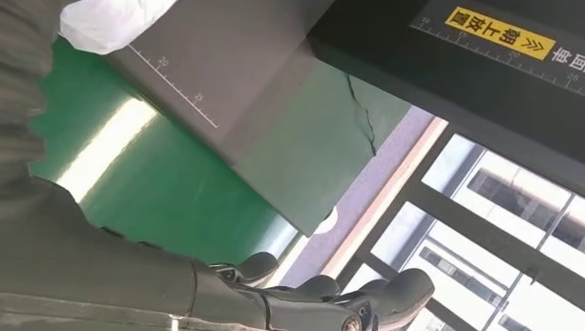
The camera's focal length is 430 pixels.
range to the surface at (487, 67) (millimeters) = 338
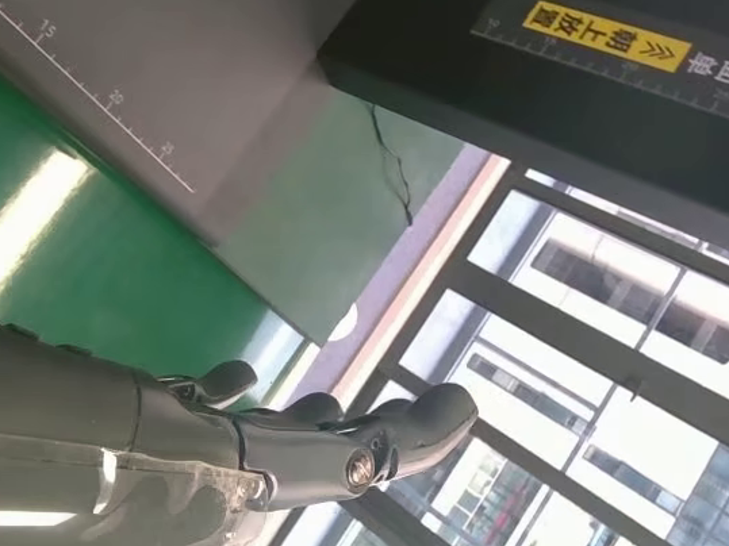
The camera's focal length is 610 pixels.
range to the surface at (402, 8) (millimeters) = 396
